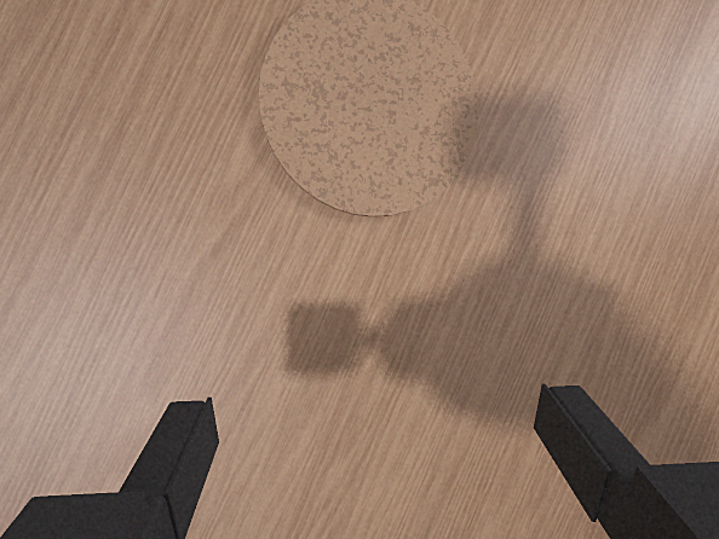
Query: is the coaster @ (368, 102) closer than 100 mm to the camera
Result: No
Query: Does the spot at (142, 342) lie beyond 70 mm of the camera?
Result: Yes
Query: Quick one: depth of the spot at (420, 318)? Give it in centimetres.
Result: 18.7 cm
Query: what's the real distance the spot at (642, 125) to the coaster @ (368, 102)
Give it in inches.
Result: 5.6 in
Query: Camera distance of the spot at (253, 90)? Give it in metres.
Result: 0.172 m
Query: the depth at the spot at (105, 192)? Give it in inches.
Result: 6.4 in
